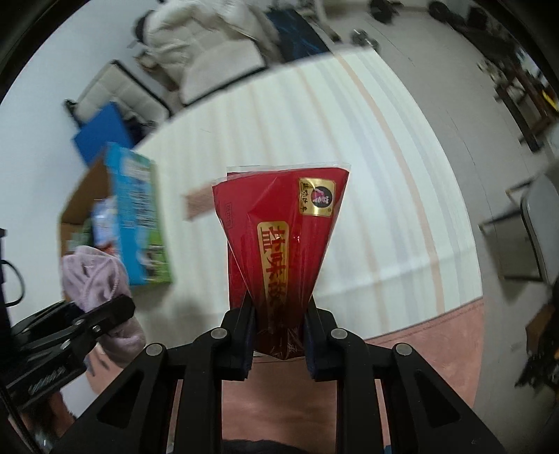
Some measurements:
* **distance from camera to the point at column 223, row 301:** 31 cm
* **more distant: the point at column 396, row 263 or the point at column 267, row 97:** The point at column 267, row 97
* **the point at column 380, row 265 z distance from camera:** 25 cm
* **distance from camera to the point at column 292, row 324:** 9 cm
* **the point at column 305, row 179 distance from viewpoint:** 8 cm
